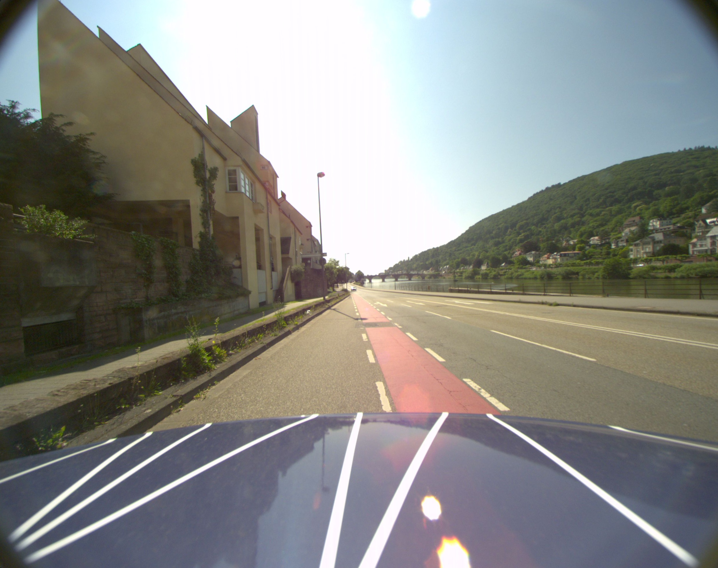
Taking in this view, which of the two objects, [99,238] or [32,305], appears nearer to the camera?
[32,305]

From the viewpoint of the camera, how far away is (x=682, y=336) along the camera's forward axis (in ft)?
22.5

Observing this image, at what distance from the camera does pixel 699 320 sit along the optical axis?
9.11 meters

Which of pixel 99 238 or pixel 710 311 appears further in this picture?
pixel 710 311

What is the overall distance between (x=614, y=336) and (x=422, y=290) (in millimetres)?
37094

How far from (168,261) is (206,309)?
2.32m

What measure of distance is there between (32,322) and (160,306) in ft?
11.6

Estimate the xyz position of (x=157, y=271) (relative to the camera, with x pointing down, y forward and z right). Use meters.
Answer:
(-0.52, 8.68, -6.99)

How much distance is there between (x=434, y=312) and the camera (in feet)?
46.4

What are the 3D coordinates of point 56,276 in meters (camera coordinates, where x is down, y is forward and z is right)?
(-0.20, 5.13, -6.17)

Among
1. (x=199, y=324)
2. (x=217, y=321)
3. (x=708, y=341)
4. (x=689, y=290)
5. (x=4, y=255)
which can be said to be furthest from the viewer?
(x=689, y=290)

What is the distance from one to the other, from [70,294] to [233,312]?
7650mm

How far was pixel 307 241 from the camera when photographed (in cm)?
5257

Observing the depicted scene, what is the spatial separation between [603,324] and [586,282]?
11.1 metres

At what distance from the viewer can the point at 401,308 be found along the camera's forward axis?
55.1 feet

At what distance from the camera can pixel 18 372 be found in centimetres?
467

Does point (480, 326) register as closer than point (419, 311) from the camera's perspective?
Yes

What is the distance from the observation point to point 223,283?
1378 centimetres

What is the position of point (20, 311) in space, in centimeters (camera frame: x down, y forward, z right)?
(45, 472, -637)

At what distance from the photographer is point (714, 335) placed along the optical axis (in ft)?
22.5

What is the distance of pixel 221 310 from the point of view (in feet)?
38.3

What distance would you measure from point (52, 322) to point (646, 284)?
24914 mm

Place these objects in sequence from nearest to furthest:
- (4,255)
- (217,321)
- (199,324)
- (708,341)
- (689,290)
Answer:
1. (4,255)
2. (708,341)
3. (199,324)
4. (217,321)
5. (689,290)
